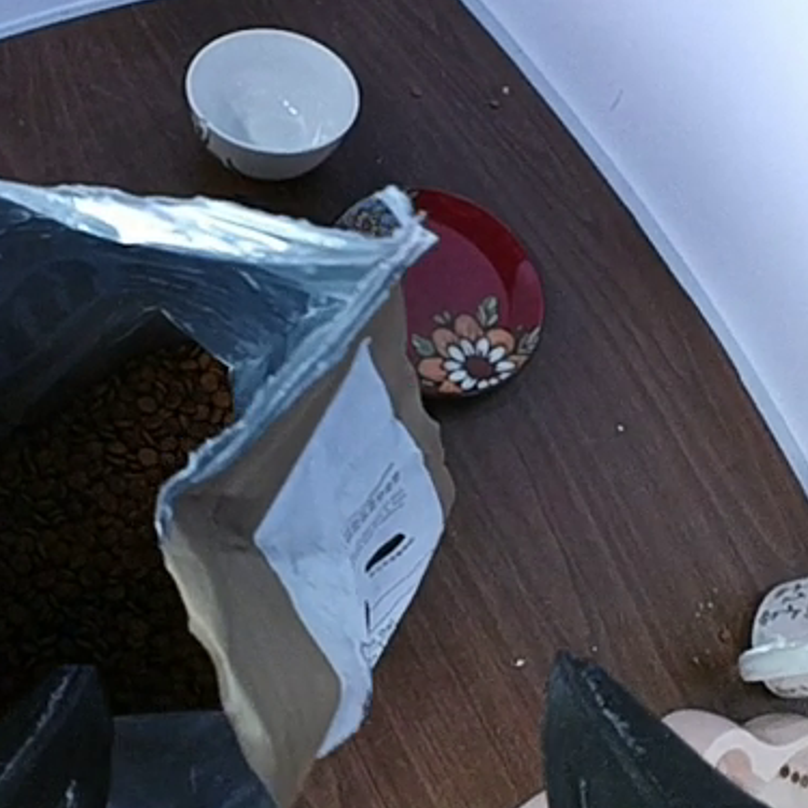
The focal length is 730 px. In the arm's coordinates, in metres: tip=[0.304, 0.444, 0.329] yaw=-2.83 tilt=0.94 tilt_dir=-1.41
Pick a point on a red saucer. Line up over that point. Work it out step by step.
Red saucer: at (472, 291)
Spot straight below the gripper: (209, 691)
Gap right in the picture: about 0.168 m
Gap up in the picture: about 0.259 m
Picture right, in the arm's axes = (cos(yaw), sin(yaw)) = (cos(-2.83), sin(-2.83)) = (-0.952, -0.307)
Picture up, in the arm's axes = (-sin(yaw), cos(yaw)) = (0.307, -0.952)
Move = gap right * picture right + gap up * picture up = 0.168 * (-0.952, -0.307) + 0.259 * (0.307, -0.952) = (-0.080, -0.298) m
Target = tip + move = (0.304, 0.444) + (-0.080, -0.298) = (0.224, 0.146) m
Distance to move = sqrt((-0.080)^2 + (-0.298)^2) = 0.309 m
Lined up to begin with (within 0.02 m)? 0.309 >= 0.02, so no
